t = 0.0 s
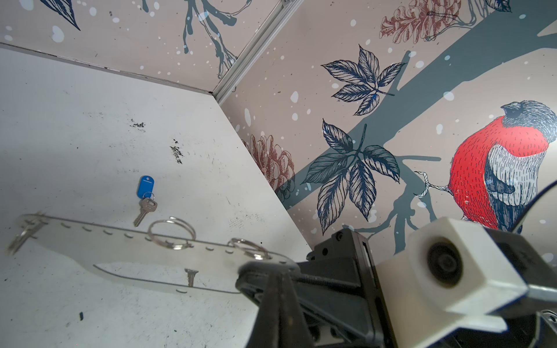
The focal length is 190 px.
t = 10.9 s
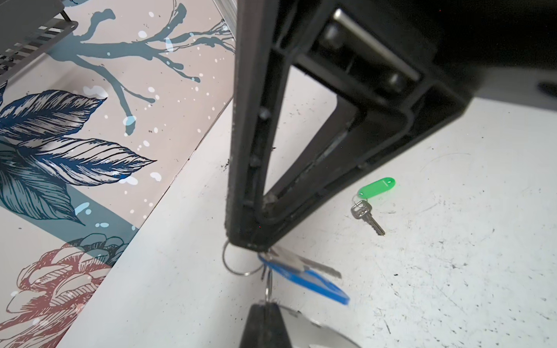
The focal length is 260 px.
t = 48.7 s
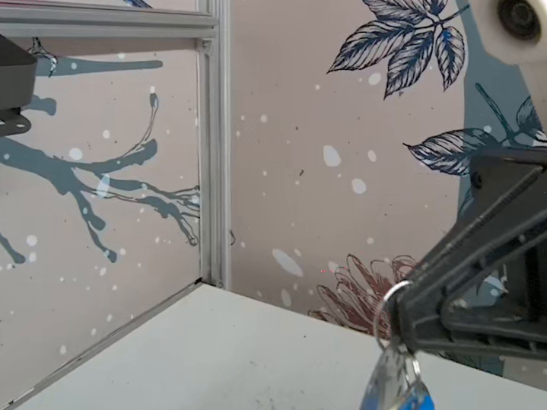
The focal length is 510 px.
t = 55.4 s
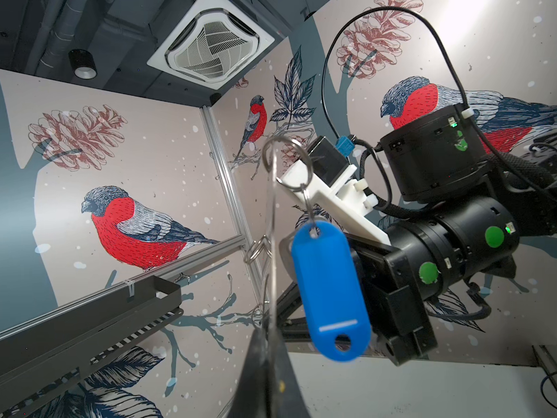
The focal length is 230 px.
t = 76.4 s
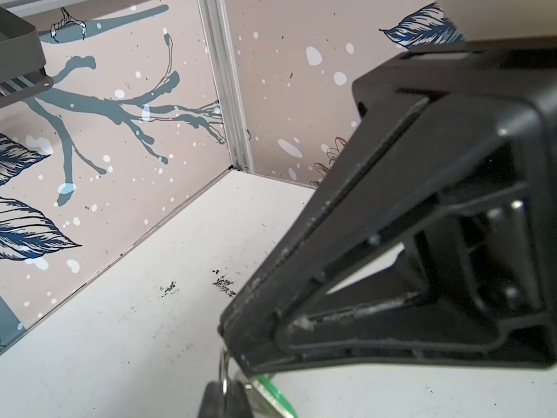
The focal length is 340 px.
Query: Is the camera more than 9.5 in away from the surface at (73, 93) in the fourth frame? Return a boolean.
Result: True
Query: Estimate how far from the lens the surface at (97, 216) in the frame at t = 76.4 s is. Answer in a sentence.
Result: Seen from the camera, the surface at (97, 216) in the frame at t = 76.4 s lies at a depth of 23.4 in.
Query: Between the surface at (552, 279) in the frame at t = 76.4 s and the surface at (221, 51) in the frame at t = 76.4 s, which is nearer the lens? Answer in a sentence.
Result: Of the surface at (221, 51) in the frame at t = 76.4 s and the surface at (552, 279) in the frame at t = 76.4 s, the shallower in depth is the surface at (552, 279) in the frame at t = 76.4 s.
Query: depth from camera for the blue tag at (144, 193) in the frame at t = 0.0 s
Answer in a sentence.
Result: Judging by eye, the blue tag at (144, 193) in the frame at t = 0.0 s is 13.8 in from the camera.
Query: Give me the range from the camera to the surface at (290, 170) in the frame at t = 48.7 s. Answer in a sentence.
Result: The camera sees the surface at (290, 170) in the frame at t = 48.7 s at a depth of 33.1 in.
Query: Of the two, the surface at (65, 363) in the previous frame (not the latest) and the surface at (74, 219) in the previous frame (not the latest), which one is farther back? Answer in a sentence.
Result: Between the surface at (65, 363) in the previous frame (not the latest) and the surface at (74, 219) in the previous frame (not the latest), the object deeper in the scene is the surface at (74, 219) in the previous frame (not the latest).
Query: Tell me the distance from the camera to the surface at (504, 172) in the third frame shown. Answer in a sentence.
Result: The estimated depth of the surface at (504, 172) in the third frame shown from the camera is 7.7 in.
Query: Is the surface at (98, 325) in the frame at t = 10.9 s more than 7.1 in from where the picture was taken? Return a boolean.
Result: True
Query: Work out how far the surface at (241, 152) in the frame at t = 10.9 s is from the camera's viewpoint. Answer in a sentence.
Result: From where the picture was taken, the surface at (241, 152) in the frame at t = 10.9 s is about 2.9 in away.
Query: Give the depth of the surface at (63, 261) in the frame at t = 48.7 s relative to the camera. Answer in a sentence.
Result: The distance between the camera and the surface at (63, 261) in the frame at t = 48.7 s comes out to 28.5 in.
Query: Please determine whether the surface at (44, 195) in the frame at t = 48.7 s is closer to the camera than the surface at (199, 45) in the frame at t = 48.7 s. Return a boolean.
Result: True
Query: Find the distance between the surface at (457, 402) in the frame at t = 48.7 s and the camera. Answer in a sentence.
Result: The surface at (457, 402) in the frame at t = 48.7 s is at a depth of 25.1 in.
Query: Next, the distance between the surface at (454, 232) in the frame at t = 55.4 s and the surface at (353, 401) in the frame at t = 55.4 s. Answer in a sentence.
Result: The real-world distance between the surface at (454, 232) in the frame at t = 55.4 s and the surface at (353, 401) in the frame at t = 55.4 s is approximately 22.6 in.
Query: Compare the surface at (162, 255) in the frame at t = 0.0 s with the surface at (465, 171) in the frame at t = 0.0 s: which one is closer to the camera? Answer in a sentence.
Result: Of the surface at (162, 255) in the frame at t = 0.0 s and the surface at (465, 171) in the frame at t = 0.0 s, the shallower in depth is the surface at (162, 255) in the frame at t = 0.0 s.
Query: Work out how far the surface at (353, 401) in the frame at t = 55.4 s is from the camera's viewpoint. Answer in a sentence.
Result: Relative to the camera, the surface at (353, 401) in the frame at t = 55.4 s sits at a depth of 22.9 in.
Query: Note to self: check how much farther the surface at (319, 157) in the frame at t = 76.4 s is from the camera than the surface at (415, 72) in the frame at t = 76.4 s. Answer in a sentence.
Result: Compared with the surface at (415, 72) in the frame at t = 76.4 s, the surface at (319, 157) in the frame at t = 76.4 s is farther from the lens by 25.4 in.
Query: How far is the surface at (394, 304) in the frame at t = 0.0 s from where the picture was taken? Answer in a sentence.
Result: The range from the camera to the surface at (394, 304) in the frame at t = 0.0 s is 5.1 in.
